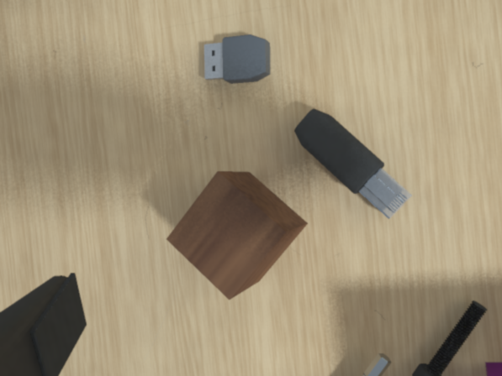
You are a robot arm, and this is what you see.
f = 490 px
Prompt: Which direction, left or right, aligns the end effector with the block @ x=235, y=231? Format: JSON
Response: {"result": "left"}

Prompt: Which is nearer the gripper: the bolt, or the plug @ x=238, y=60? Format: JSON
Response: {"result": "bolt"}

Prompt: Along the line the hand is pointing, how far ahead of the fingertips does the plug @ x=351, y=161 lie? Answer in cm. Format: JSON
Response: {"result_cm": 8.8}

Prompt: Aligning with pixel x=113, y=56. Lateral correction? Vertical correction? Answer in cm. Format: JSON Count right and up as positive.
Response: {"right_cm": -8.6, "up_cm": 2.3}

